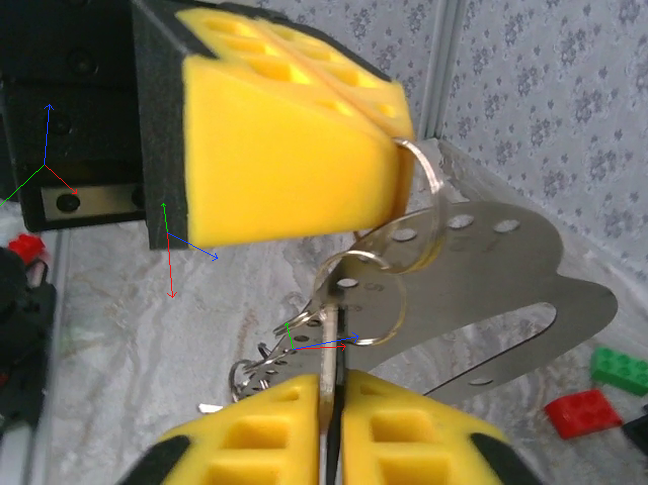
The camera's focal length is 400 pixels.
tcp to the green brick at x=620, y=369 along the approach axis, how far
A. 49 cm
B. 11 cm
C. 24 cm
C.
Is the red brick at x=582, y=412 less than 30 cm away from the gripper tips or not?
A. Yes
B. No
B.
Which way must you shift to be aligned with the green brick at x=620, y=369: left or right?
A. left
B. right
B.
